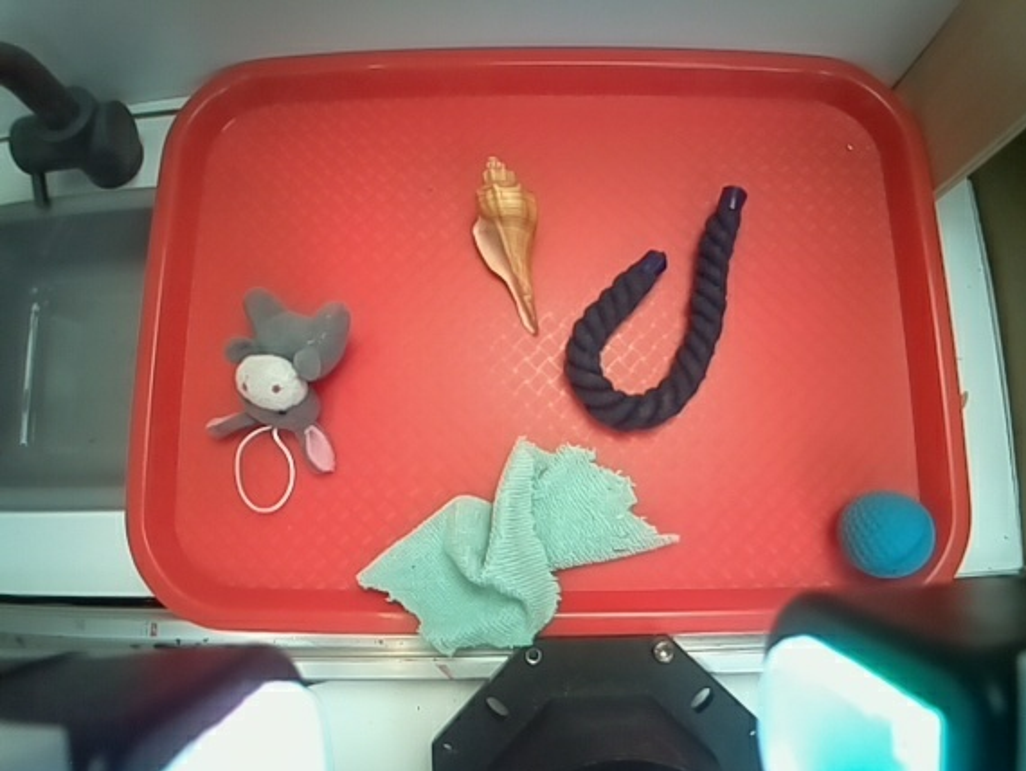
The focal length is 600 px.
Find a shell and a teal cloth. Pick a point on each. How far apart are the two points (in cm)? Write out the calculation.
Shell: pixel (504, 240), depth ≈ 29.4 cm
Teal cloth: pixel (504, 550), depth ≈ 26.8 cm
Offset across the image ≈ 14.9 cm
Depth offset = 29.4 - 26.8 = 2.6 cm
Distance = √(offset across the image² + depth offset²) = √(14.9² + 2.6²) = 15.1 cm
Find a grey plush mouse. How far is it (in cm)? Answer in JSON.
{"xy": [281, 359], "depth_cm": 27.4}
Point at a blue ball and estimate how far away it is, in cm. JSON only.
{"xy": [884, 534], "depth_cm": 26.9}
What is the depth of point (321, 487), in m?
0.29
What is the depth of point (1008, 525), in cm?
30.4
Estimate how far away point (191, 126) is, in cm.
30.1
